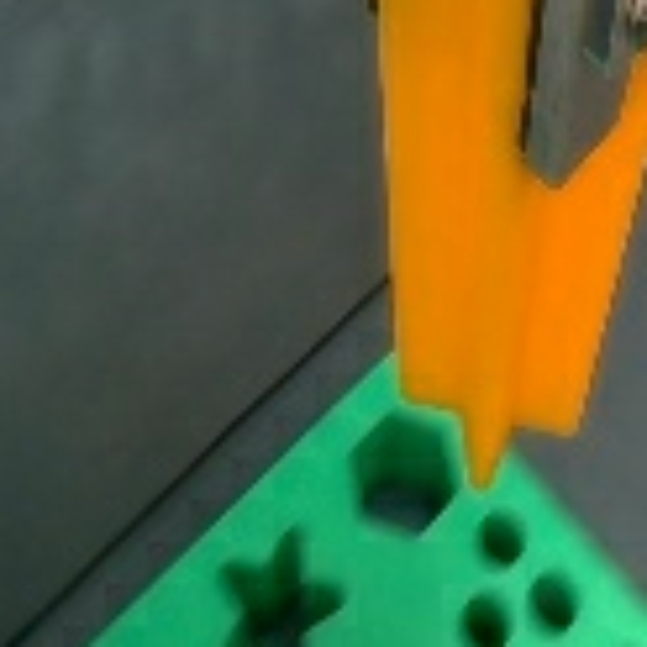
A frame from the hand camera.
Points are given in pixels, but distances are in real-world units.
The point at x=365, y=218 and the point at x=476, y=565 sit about 19.0 cm from each other.
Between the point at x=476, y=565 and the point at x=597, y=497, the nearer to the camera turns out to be the point at x=476, y=565.
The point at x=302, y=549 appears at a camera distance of 39.9 cm.
